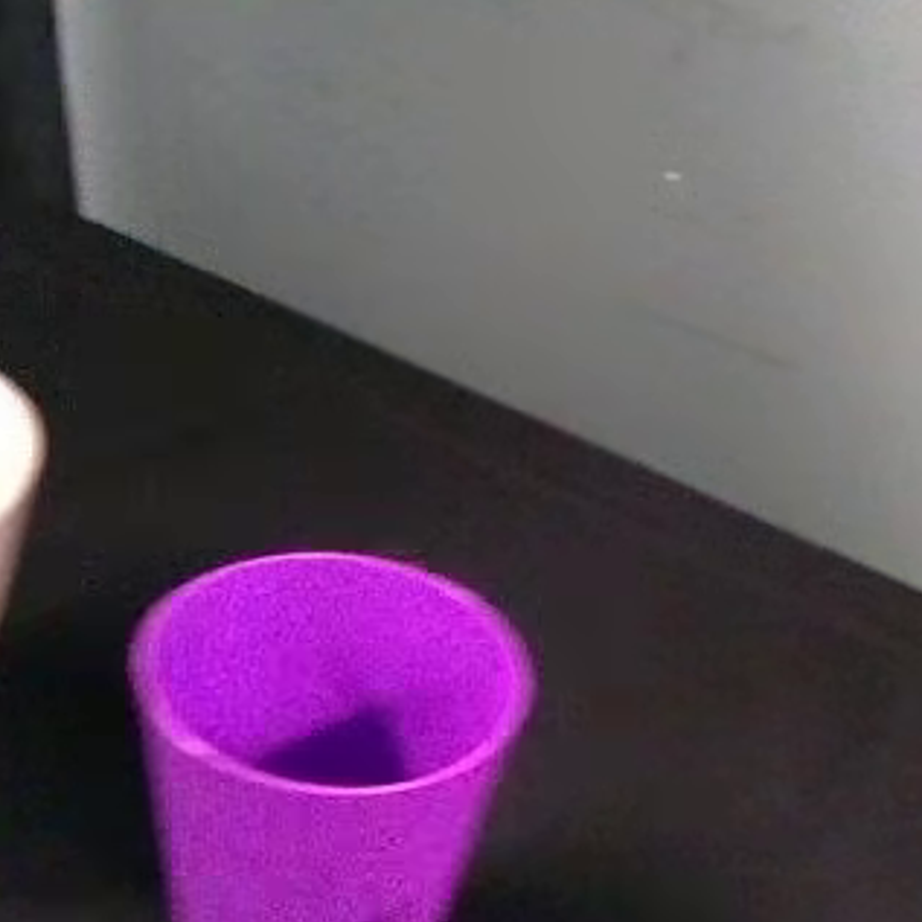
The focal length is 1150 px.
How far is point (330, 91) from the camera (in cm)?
81.0
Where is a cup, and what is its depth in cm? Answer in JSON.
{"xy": [335, 702], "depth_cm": 23.3}
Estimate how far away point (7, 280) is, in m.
0.475
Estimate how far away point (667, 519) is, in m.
0.429
